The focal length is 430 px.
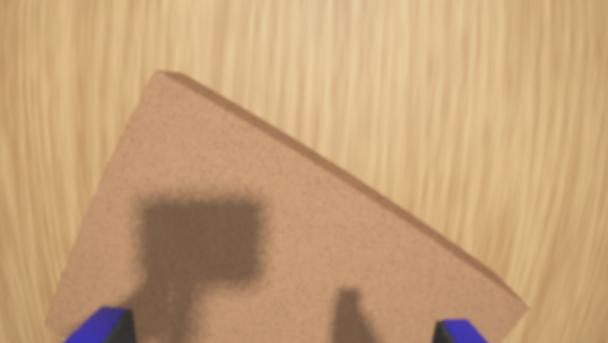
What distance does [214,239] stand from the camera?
202 mm

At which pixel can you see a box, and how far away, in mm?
(269,281), 207 mm

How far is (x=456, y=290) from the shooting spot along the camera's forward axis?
0.697 feet

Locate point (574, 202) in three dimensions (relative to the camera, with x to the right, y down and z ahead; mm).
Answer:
(193, 16, 263)

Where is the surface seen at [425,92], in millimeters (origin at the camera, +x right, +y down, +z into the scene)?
(72, -48, 246)

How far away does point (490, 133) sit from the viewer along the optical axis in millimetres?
252

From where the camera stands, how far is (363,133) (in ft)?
0.817

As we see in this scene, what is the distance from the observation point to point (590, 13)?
9.34 inches

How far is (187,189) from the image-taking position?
19.6 cm

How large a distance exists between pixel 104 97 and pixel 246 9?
9.9cm

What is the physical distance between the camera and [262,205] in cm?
19.9

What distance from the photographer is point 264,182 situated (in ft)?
0.647
